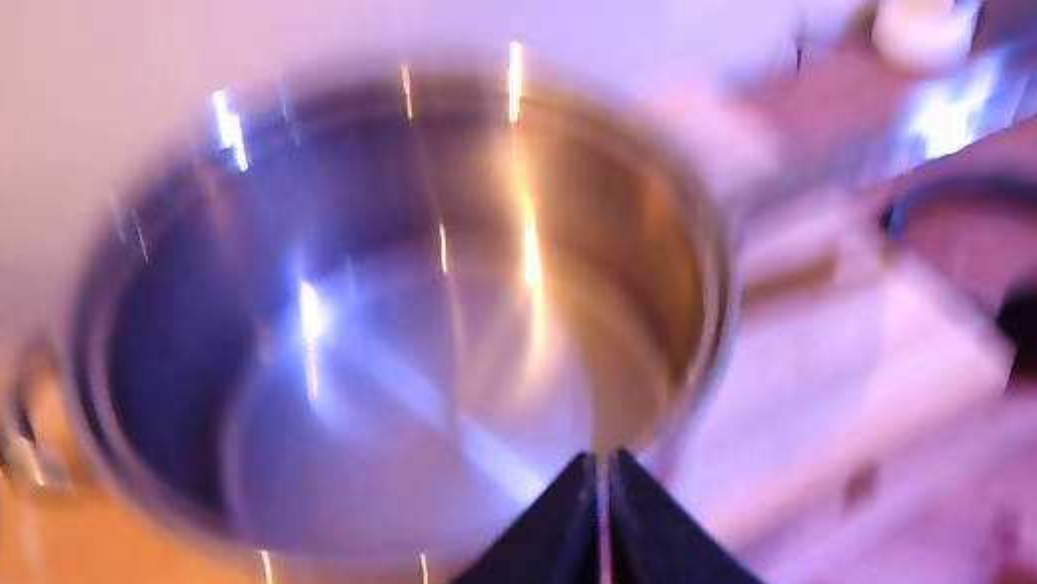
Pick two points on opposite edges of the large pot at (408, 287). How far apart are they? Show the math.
True span ≈ 22.6 cm
Edges: (62, 371), (735, 277)
Span in the image = √((735 - 62)² + (371 - 277)²) = 680 px
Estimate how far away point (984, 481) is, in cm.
54.5
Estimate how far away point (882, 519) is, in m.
0.53
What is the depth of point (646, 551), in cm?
10.0
